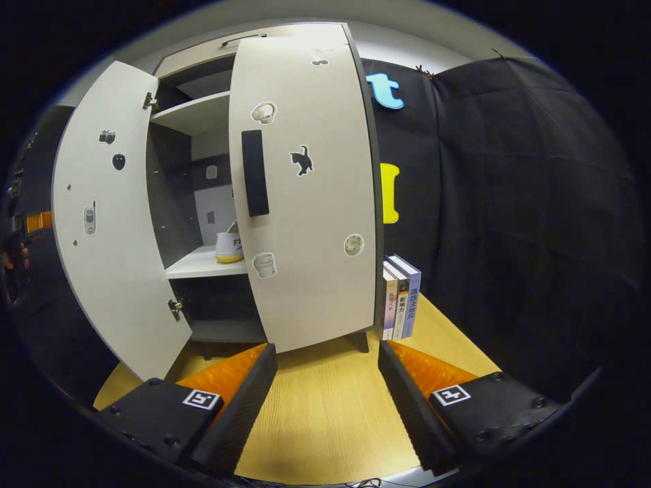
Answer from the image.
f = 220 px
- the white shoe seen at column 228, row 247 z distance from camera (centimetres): 42.9
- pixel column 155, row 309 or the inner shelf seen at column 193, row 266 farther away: inner shelf seen at column 193, row 266
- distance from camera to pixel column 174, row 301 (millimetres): 413
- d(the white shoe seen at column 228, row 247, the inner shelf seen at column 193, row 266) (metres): 0.117
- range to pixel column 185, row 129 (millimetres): 465
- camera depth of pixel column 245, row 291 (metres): 0.689
